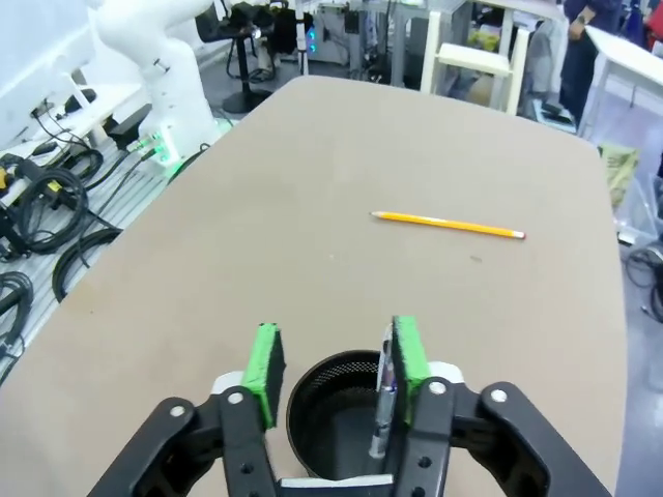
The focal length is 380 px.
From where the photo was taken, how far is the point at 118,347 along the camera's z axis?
0.319 m

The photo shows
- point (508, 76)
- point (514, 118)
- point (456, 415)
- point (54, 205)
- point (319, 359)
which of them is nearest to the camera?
point (456, 415)

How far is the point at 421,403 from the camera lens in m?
0.095

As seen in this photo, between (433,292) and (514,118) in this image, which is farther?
(514,118)

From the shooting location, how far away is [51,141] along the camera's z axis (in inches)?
29.19

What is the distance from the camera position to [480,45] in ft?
9.706

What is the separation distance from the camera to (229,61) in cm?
276.6

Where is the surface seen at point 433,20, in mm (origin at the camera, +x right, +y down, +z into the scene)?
(395, -924, 1226)

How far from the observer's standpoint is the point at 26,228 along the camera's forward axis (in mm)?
614

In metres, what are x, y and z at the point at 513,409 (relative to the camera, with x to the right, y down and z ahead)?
(0.050, 0.042, 0.090)

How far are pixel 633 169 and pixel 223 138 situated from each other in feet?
6.663

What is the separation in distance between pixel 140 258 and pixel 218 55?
3.245 m

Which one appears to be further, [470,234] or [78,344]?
[470,234]

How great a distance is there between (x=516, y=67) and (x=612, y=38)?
0.702 metres

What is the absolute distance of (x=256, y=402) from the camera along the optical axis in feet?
0.336

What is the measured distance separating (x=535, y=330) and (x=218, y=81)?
2.985 m

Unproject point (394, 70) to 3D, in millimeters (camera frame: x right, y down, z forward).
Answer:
(365, -1098, 2013)

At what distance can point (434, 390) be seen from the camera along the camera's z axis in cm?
10.0

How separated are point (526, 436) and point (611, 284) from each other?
377mm

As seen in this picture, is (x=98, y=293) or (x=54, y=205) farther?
(x=54, y=205)

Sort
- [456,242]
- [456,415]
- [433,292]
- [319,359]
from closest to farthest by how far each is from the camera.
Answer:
[456,415], [319,359], [433,292], [456,242]

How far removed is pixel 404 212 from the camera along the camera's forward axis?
0.426 m

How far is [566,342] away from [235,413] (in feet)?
1.082
